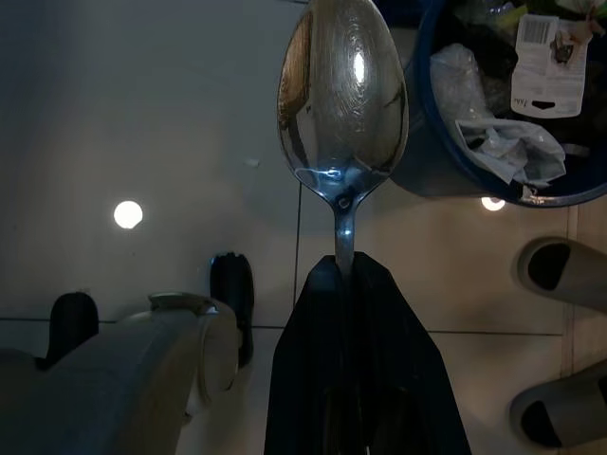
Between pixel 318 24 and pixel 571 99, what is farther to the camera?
pixel 571 99

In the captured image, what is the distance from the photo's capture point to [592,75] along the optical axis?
15.83 inches

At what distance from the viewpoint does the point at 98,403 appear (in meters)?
0.162

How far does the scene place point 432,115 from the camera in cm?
36.7

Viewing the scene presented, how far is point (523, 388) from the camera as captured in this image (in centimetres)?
66.0

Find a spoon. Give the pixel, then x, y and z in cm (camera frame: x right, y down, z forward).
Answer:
(343, 104), at (1.2, -3.5, 11.5)

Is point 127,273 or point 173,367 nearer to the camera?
point 173,367

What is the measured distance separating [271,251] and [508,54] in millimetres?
415

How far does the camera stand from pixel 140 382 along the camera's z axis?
186mm

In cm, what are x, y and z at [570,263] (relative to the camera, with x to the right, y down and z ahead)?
(43.8, 6.8, 63.1)

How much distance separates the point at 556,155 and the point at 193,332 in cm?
37.5

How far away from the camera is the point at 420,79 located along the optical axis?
0.368m

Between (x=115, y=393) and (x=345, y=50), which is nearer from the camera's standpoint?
(x=345, y=50)

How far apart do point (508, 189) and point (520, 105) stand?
0.301 feet

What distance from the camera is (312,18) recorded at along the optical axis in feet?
0.379

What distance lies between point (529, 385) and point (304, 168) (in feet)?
2.395

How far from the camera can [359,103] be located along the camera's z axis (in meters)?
0.115

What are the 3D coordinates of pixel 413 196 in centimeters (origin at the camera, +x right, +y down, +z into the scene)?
(18.5, -4.2, 64.8)
